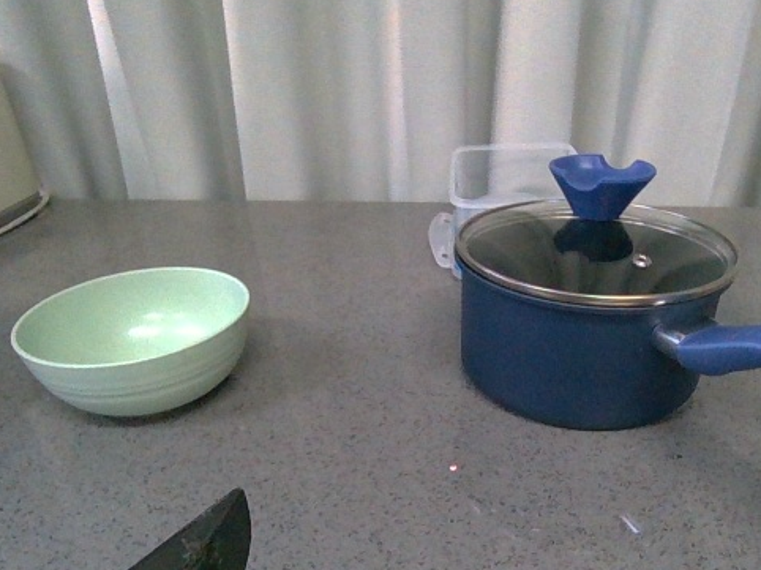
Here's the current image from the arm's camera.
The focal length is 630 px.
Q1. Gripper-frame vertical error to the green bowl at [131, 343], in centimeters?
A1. Shift 13.6 cm down.

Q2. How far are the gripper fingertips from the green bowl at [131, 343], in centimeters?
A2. About 40.9 cm straight-line.

